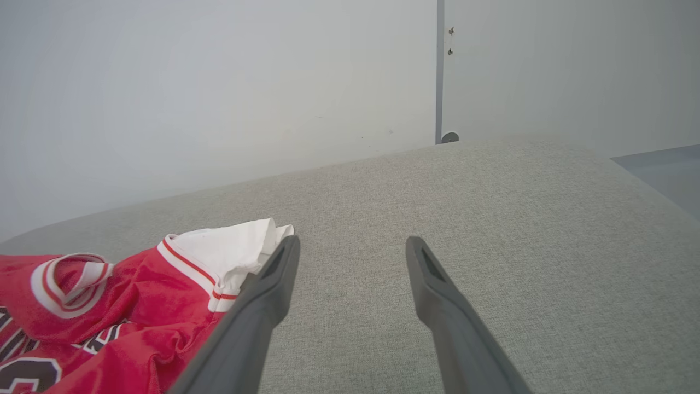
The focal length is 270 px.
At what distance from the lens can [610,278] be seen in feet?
0.692

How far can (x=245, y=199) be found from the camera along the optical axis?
38.9 cm

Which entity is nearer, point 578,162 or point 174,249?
point 174,249

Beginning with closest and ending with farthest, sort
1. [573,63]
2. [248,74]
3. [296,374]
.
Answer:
1. [296,374]
2. [248,74]
3. [573,63]

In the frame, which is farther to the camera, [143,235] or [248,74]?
[248,74]

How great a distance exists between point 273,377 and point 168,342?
81 millimetres

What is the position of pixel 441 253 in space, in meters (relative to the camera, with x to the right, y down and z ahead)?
(0.086, 0.054, 0.256)

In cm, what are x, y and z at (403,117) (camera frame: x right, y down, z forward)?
(11.9, -17.0, 59.2)

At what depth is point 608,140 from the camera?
28.31 inches

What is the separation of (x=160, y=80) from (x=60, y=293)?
441mm

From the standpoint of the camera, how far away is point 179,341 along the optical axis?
0.658 ft

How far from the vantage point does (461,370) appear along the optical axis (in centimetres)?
6.2

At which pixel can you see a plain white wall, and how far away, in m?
[192, 82], 0.518 m

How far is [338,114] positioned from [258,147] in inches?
7.56

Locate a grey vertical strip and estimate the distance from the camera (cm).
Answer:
(439, 66), 56.1 cm

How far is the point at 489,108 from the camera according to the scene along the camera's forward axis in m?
0.645

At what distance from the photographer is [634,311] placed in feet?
0.622

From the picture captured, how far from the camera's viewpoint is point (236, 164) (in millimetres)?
626

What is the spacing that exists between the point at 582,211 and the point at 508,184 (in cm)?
7.5
